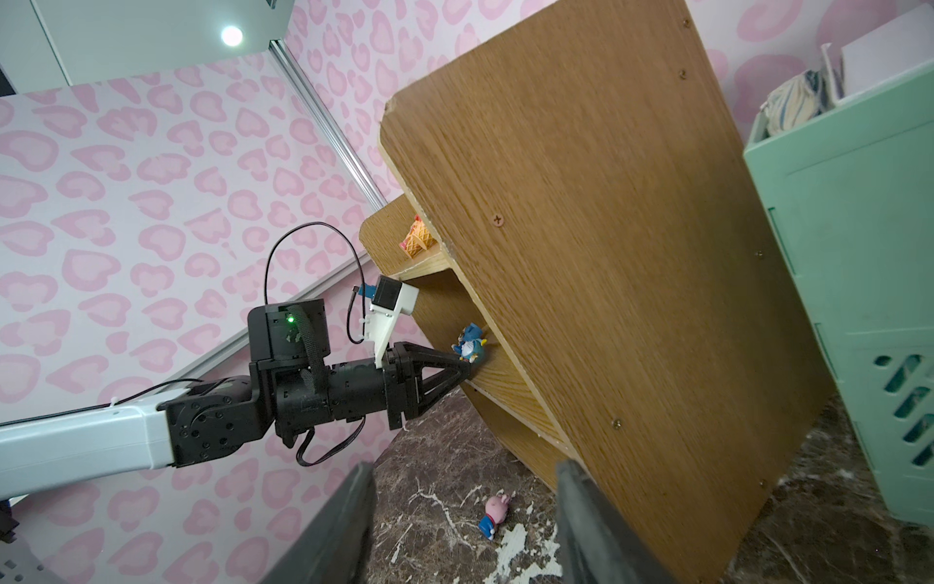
[request] Is the chubby pink figurine leftward or rightward of the gripper?
A. left
B. right
[reply] B.
[request] Report the distance the chubby pink figurine lies ahead of the fingertips along the gripper's heading.
A. 12 cm
B. 8 cm
C. 5 cm
D. 20 cm
[reply] D.
[request] Homework: in the wrist camera image, how far above or below the gripper axis is the chubby pink figurine?
A. 33 cm down
B. 33 cm up
[reply] A.
